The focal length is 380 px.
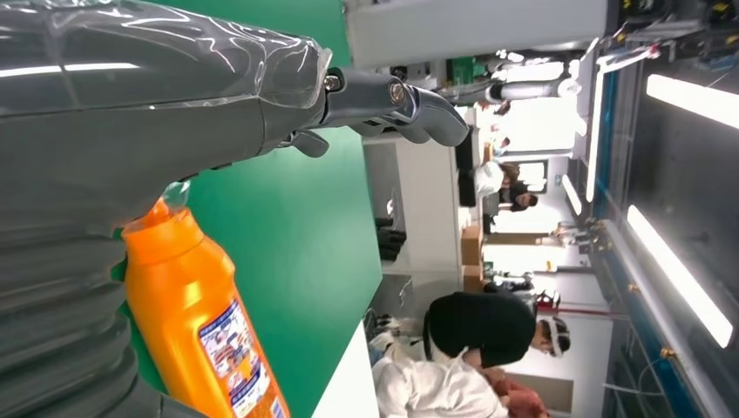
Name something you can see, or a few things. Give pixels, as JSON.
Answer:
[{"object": "bottle", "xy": [196, 318]}]

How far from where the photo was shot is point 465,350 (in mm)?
1709

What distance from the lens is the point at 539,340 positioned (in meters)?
1.692

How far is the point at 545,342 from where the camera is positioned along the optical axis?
168.4 cm
